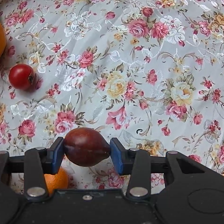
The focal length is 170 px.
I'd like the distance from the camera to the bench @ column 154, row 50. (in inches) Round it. 8 in
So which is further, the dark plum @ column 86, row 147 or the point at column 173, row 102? the point at column 173, row 102
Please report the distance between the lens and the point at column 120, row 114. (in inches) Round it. 8 in
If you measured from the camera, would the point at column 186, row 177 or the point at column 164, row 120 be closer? the point at column 186, row 177
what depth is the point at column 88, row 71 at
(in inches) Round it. 8 in
